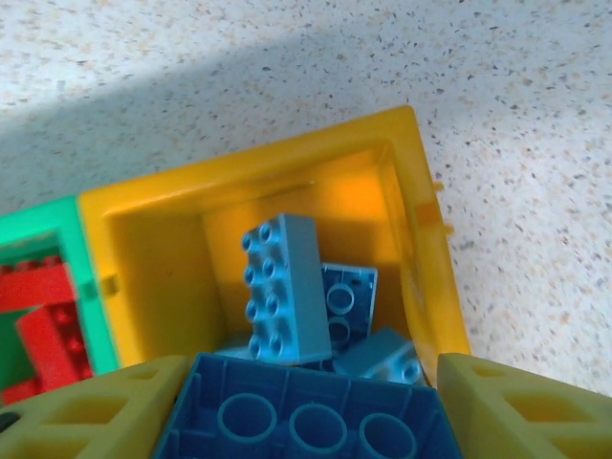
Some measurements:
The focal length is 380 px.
Operator: How far away does the blue brick at column 306, row 426 sit from the point where this was shot? [cm] No need to be exact. Don't use digits.
Robot: Nine centimetres.
Operator: Looking at this photo, what's the depth of the spot at pixel column 80, row 239? [cm] No need to be exact. Don't use digits.
Robot: Thirteen centimetres.
Operator: Which is farther out, the spot at pixel column 110, row 325 or the spot at pixel column 562, row 90?
Robot: The spot at pixel column 562, row 90.
Operator: Could you estimate how far the spot at pixel column 391, row 218 is from the camera? [cm] No need to be exact. Don't use digits.
Robot: Nineteen centimetres.
Operator: How far is the blue brick at column 306, row 426 from the spot at pixel column 562, row 90? [cm] No need to be exact. Don't use digits.
Robot: Nineteen centimetres.
Operator: What depth does the camera see the spot at pixel column 259, row 195 at? [cm] No need to be exact. Don't use digits.
Robot: Eighteen centimetres.
Operator: For this image, determine the depth of the spot at pixel column 189, row 49. [cm] No need to be exact. Don't use digits.
Robot: Twenty centimetres.
Operator: Estimate depth: the spot at pixel column 568, row 221. [cm] No need to be exact. Don't use digits.
Robot: Eighteen centimetres.
